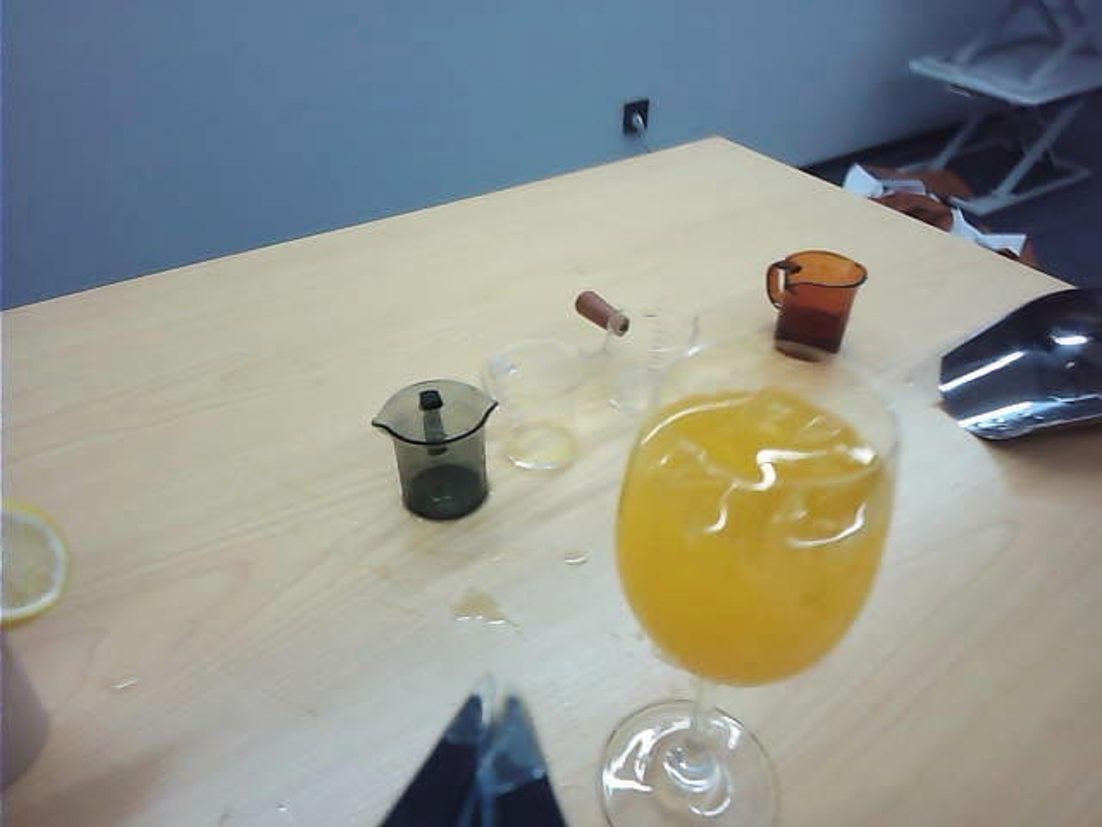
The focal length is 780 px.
Query: To get the cup out of the picture by the longest sideways route, do I slide it right or left?
Result: Left
Query: Switching sharp focus from the pale yellow liquid to the cup, should the focus distance move nearer or farther?
Result: Farther
Query: Turn the image upside down: which of the pale yellow liquid or the reddish-brown handle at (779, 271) would now appear higher?
Result: The pale yellow liquid
Query: If the image were rotated 180 degrees, which side would the pale yellow liquid be on, left or right?
Result: Left
Query: Which of the reddish-brown handle or the pale yellow liquid survives longer if the picture is cropped downward from its top?
Result: The pale yellow liquid
